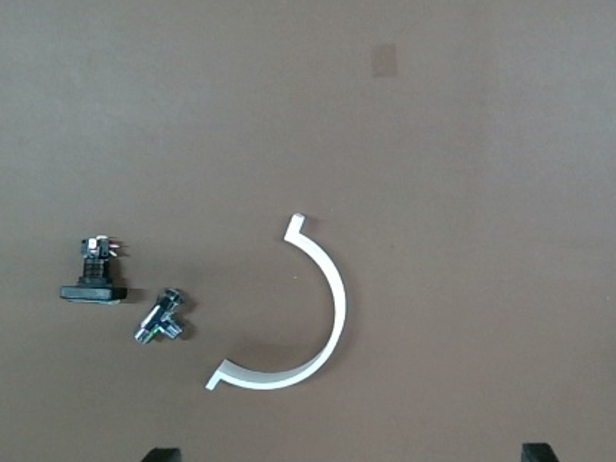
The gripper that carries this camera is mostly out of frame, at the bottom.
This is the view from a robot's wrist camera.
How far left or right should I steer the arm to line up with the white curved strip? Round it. It comes to 15 centimetres left.
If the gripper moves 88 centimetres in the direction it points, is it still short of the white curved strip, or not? no
